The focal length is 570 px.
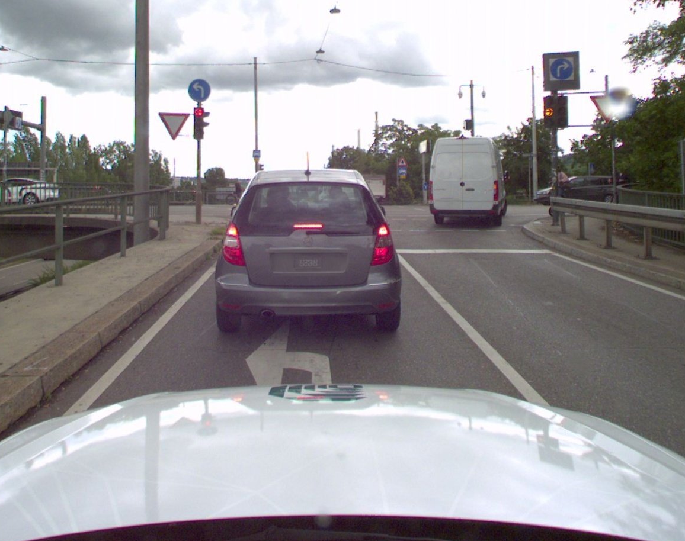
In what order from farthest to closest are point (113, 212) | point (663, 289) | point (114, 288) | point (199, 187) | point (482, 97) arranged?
point (199, 187), point (482, 97), point (113, 212), point (663, 289), point (114, 288)

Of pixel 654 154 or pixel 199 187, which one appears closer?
pixel 654 154

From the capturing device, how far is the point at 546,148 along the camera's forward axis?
161 feet

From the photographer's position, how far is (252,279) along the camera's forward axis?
5.22 meters

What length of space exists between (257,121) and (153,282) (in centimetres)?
4009

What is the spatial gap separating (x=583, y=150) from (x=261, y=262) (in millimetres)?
52100

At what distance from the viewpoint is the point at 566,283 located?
811cm

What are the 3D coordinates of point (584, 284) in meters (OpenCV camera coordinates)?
(3.20, 0.14, 8.02)

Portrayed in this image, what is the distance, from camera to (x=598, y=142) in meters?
45.6

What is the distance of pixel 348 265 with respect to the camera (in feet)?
17.2

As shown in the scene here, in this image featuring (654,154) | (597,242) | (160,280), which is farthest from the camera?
(654,154)

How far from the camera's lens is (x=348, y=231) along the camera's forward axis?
524 cm

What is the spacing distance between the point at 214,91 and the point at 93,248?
6760 millimetres

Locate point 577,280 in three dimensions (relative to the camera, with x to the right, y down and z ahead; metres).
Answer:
(3.22, 0.09, 8.31)

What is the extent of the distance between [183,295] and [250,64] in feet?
135

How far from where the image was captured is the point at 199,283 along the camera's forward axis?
7880mm

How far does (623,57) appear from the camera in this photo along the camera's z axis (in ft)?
65.0

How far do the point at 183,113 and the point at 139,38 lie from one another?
12.4ft

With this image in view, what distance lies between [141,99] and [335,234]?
778 centimetres

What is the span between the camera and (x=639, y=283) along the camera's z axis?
814 cm

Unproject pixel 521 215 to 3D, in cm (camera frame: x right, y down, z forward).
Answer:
(651, -208, 2157)

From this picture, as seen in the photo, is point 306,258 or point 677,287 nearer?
point 306,258

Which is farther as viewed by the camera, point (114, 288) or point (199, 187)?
point (199, 187)
